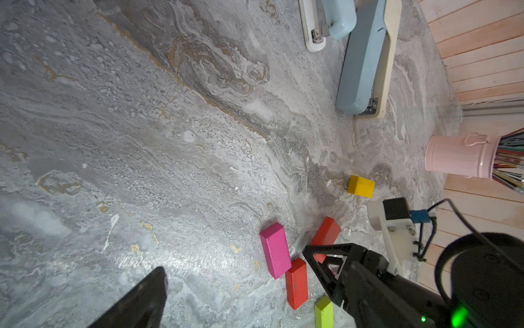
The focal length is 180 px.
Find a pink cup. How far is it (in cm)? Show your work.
Position in the image: (453, 156)
Opposite edges: (459, 174), (464, 136)
Apparent size = √((464 - 459)² + (174 - 136)²) = 38 px
True size ≈ 8.4 cm
Depth = focal length · true size / apparent size = 180 · 8.4 / 38 = 39.8 cm
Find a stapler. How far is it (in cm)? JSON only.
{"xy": [366, 62], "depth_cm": 23.3}
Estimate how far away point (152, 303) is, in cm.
8.1
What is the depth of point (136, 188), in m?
0.150
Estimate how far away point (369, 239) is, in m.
0.373
